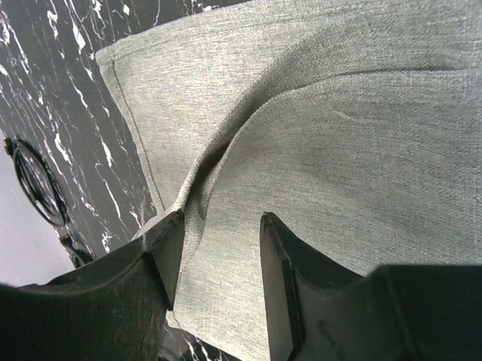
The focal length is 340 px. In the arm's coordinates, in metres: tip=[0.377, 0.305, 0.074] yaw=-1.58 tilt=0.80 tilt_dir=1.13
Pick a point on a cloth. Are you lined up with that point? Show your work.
Cloth: pixel (321, 104)
Where the gripper would land if it went straight down: (291, 171)
Error right in the picture ≈ 0.015 m
Error up in the picture ≈ 0.043 m
Picture right, in the arm's axes = (cos(yaw), sin(yaw)) = (cos(-1.58), sin(-1.58)) = (-0.009, -1.000)
Picture up, in the arm's axes = (-sin(yaw), cos(yaw)) = (1.000, -0.009)
Move = error right × picture right + error up × picture up = 0.015 × (-0.009, -1.000) + 0.043 × (1.000, -0.009) = (0.043, -0.015) m
Goal = tip + move = (0.377, 0.305) + (0.043, -0.015) = (0.420, 0.290) m
Distance to move = √(0.043² + (-0.015)²) = 0.046 m
Lined up (within 0.02 m)? 0.046 ≥ 0.02, so no
